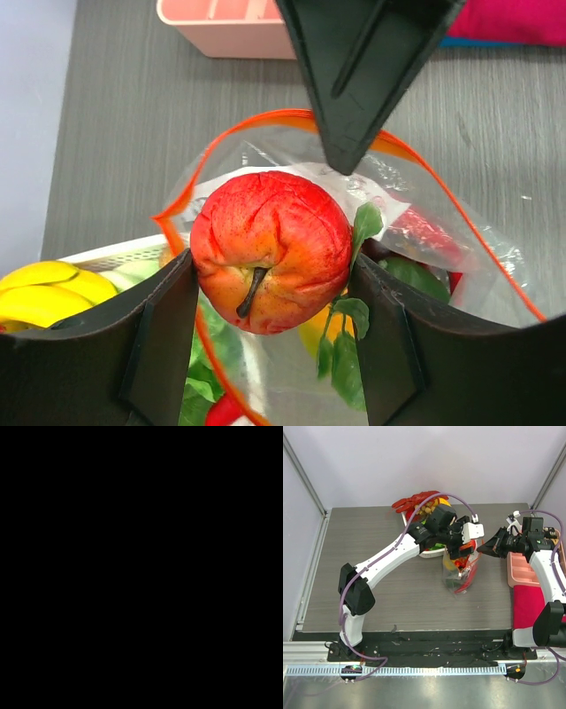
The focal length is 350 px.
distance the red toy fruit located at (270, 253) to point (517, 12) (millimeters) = 356
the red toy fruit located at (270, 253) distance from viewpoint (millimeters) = 119
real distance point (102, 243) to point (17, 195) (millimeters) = 134
